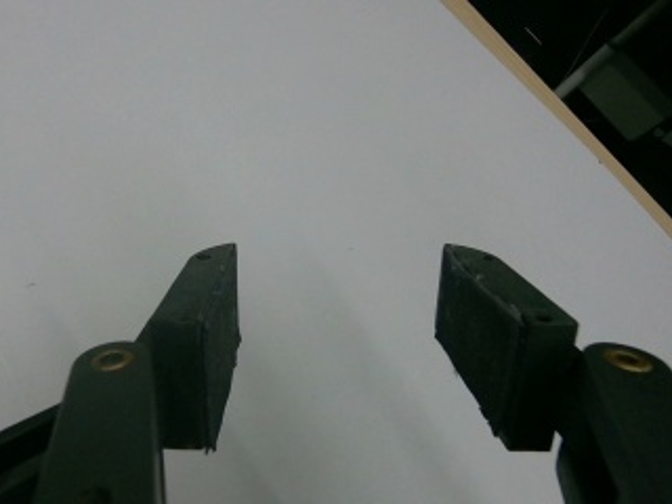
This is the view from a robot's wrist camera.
Identify the one closer to the camera: the white table at x=66, y=127 or pixel x=530, y=34.
The white table at x=66, y=127
Is pixel x=500, y=200 nearer to the camera than pixel x=181, y=173, or the other way round?
Pixel x=181, y=173
Pixel x=652, y=240 and pixel x=444, y=362: which one is nearer to the camera?
Pixel x=444, y=362
distance camera pixel x=553, y=185
30.8 cm
Straight-line distance, pixel x=500, y=200 to pixel x=553, y=185?
5.7 cm
how far is it pixel x=444, y=362 to the white table at x=66, y=127
18.1 cm
